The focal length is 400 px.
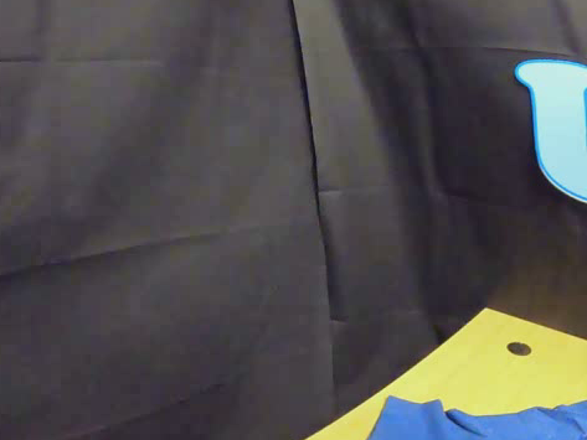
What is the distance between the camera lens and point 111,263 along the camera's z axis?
61.5 cm

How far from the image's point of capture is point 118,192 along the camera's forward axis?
24.51 inches

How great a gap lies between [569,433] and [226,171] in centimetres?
77.4

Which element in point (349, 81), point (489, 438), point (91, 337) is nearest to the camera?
point (489, 438)

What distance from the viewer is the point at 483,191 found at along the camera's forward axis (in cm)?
80.0

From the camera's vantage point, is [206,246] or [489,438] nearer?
[489,438]

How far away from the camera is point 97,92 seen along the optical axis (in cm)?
59.2

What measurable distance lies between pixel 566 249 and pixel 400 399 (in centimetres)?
49.8

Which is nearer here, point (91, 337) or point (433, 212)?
point (91, 337)

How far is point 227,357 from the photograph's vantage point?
759 mm

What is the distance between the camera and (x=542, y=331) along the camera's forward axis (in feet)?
2.37

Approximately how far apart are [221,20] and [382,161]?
516 mm

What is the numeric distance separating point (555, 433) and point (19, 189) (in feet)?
2.99

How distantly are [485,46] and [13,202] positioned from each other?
0.94 metres

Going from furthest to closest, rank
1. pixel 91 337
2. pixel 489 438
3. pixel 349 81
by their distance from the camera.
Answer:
pixel 349 81, pixel 91 337, pixel 489 438

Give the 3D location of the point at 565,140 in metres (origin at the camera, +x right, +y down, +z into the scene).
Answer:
(0.525, -0.199, 0.626)

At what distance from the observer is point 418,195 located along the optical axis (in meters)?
0.92

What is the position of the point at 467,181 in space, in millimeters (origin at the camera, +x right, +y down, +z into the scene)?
(384, -109, 822)

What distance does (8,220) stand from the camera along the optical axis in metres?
0.51

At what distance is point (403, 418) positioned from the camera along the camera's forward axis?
0.49 m

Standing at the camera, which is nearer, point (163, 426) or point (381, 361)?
point (163, 426)

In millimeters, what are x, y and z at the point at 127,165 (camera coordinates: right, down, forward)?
(-278, -114, 631)

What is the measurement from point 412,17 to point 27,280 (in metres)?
0.99
